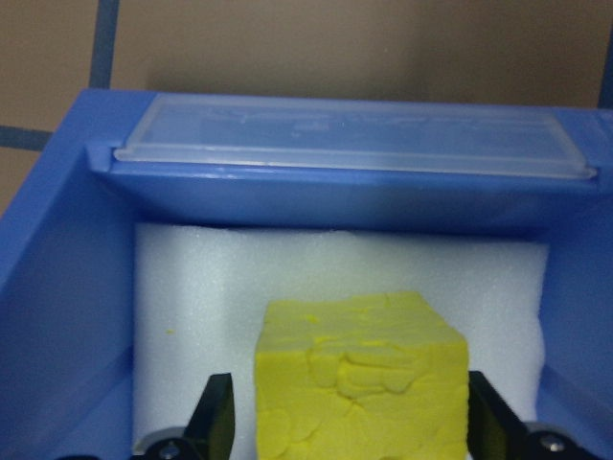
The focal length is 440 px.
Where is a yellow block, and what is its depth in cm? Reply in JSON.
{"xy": [364, 375], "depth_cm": 12.3}
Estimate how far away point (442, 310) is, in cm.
18.1
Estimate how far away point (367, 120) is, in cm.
15.8
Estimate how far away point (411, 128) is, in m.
0.154
